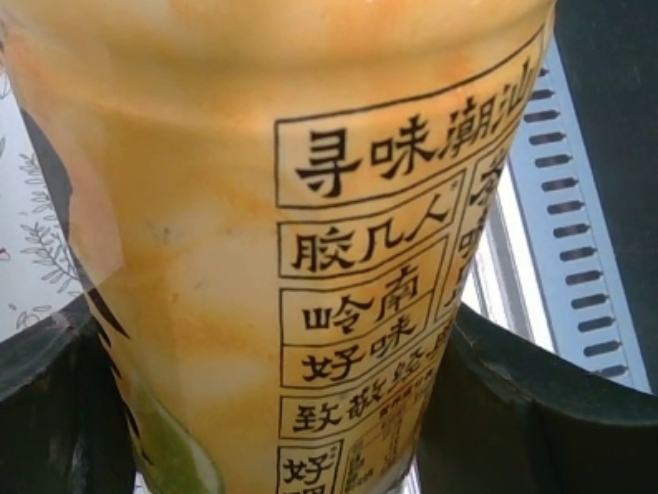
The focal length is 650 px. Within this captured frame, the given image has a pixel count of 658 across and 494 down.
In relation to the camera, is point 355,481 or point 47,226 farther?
point 47,226

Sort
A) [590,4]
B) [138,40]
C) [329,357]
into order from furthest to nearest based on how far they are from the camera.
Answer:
1. [590,4]
2. [329,357]
3. [138,40]

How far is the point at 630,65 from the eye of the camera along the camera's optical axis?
12.91 inches

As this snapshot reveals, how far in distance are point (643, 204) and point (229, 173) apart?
0.30 metres

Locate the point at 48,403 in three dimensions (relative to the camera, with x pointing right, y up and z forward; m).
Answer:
(-0.035, -0.020, 0.080)

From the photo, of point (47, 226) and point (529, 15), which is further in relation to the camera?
point (47, 226)

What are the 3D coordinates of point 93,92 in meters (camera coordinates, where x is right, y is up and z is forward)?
(-0.022, 0.015, 0.059)

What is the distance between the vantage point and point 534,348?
99mm

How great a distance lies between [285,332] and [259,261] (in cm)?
1.1

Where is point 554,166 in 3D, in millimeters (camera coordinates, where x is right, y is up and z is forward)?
(105, 38, 314)

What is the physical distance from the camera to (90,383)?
96mm

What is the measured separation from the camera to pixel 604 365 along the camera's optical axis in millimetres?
309

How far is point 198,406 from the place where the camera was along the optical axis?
0.278ft

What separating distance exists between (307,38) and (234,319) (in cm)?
3.3

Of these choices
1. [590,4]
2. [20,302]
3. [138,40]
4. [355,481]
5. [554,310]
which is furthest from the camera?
[590,4]

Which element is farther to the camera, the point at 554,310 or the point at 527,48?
the point at 554,310

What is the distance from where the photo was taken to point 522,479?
0.233 feet

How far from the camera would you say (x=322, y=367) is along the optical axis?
0.08 meters

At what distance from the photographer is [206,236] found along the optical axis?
0.219 feet

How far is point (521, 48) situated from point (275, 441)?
58 millimetres

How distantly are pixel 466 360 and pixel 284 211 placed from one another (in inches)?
1.65

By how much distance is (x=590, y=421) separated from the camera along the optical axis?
63mm
